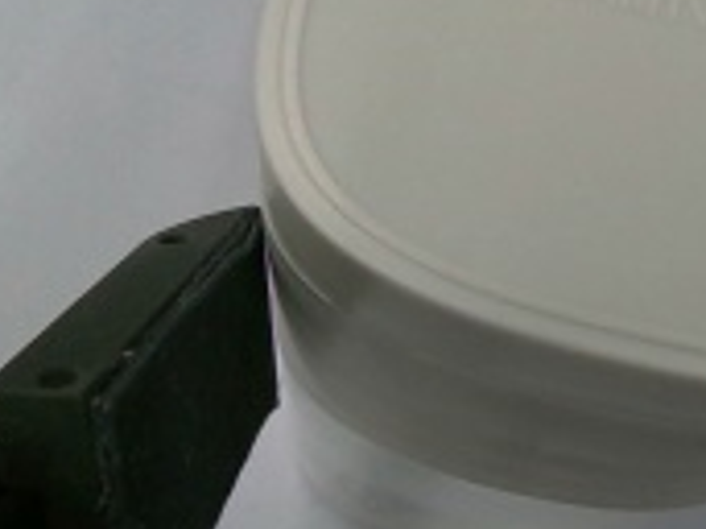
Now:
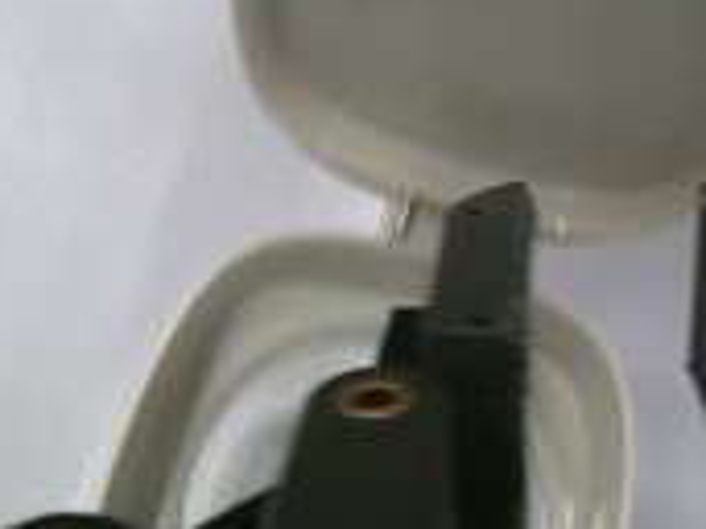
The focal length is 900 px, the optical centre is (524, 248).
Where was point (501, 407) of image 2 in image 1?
on the gripper
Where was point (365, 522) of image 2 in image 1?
on the gripper
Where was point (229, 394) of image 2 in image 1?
hidden
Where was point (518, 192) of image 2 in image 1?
moved
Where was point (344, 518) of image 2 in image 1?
on the gripper
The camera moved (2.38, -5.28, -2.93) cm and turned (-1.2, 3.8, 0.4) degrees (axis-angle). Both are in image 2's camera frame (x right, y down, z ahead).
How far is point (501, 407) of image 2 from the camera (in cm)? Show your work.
In image 1: it moves with the camera, so can't triangulate
Depth ≈ 7.9 cm
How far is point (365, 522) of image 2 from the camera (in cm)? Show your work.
In image 1: it moves with the camera, so can't triangulate
Depth ≈ 6.0 cm
